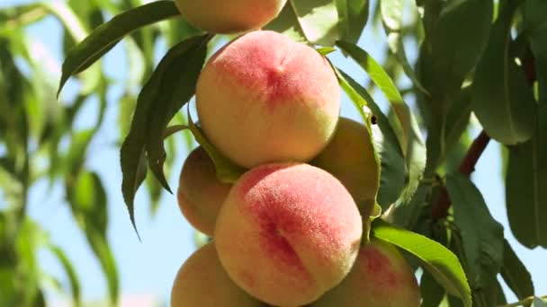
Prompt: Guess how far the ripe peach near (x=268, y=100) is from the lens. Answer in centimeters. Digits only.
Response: 74.5

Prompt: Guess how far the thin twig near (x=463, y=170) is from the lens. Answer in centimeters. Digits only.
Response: 97.5

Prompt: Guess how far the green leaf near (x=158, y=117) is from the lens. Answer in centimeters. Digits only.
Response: 83.1

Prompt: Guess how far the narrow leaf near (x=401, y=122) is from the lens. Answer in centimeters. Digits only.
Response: 82.6

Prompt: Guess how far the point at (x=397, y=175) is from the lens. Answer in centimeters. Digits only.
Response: 78.4

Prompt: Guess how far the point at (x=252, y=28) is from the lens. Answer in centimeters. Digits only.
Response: 79.9

